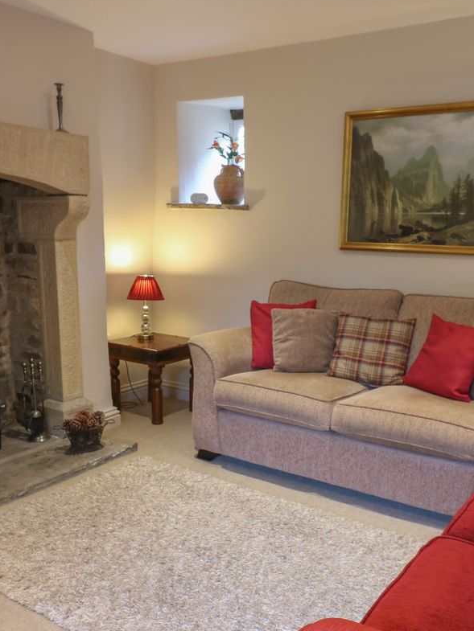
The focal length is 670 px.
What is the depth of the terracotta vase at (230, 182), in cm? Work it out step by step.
Opposite edges: (228, 164), (228, 205)
True size ~ 28.6 cm
Size in pixels = 205 - 164 = 41 px
Depth = focal length * true size / size in pixels = 670 * 28.6 / 41 = 467.4 cm
